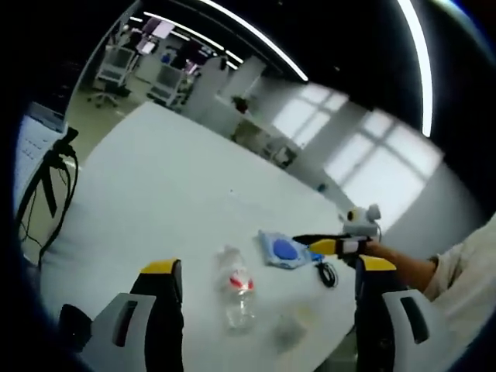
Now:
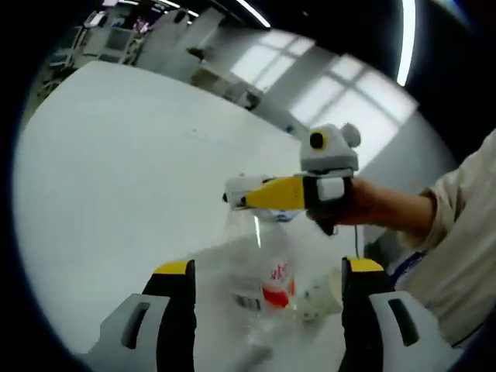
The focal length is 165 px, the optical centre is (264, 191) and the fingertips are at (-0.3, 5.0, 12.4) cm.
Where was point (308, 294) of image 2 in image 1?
[282, 316]
